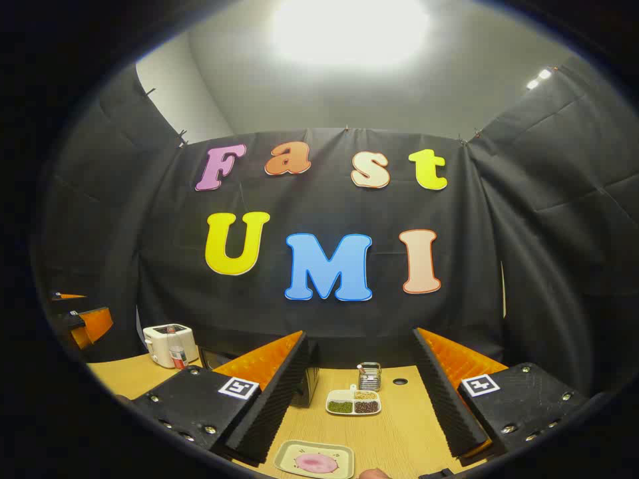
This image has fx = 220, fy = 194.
the point at (238,384) depth:
0.07 metres
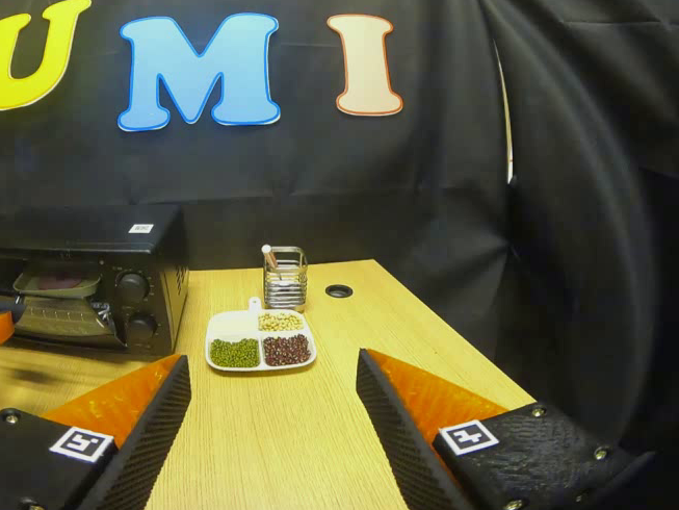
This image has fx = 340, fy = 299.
the point at (125,244) depth:
0.34 metres
